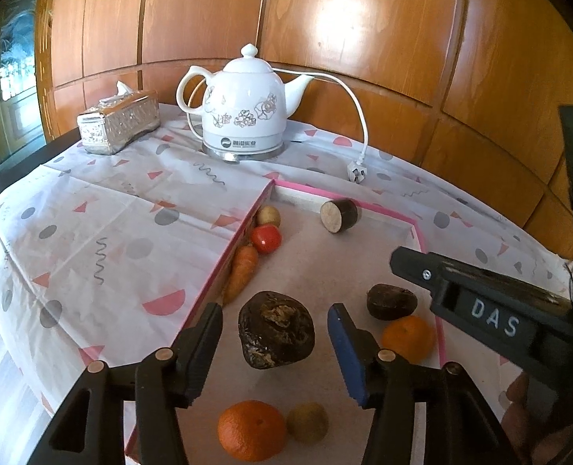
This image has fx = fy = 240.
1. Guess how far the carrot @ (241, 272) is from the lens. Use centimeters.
18.9
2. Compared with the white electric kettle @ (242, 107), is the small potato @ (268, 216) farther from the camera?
no
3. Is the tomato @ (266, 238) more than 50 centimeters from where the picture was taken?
no
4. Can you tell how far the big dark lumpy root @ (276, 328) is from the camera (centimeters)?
12.0
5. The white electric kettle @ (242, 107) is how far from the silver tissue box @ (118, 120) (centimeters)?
26.2
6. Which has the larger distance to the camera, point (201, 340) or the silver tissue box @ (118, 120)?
silver tissue box @ (118, 120)
